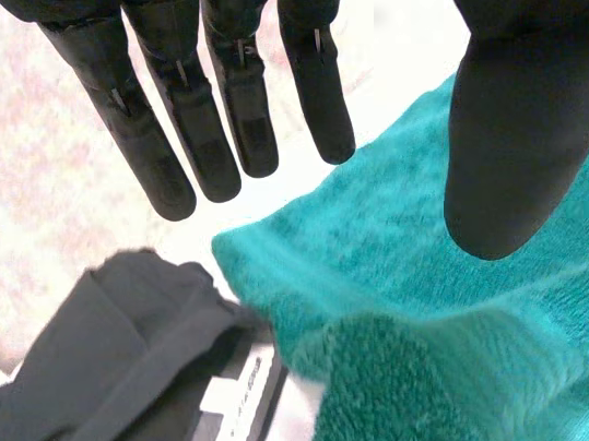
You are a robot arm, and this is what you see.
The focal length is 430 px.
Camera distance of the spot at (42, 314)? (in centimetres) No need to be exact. The depth at the spot at (42, 314) is 61 cm.
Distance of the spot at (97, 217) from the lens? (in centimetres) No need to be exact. The spot at (97, 217) has a depth from the camera of 61 cm.
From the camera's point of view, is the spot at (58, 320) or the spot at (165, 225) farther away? Of the spot at (165, 225) and the spot at (58, 320), the one farther from the camera is the spot at (165, 225).
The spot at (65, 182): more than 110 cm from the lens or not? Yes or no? No.
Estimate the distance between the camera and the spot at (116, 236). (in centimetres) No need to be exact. The spot at (116, 236) is at a depth of 62 cm.
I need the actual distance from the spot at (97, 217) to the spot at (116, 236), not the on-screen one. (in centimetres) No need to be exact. A string stretched from the spot at (97, 217) to the spot at (116, 236) would measure 4 cm.
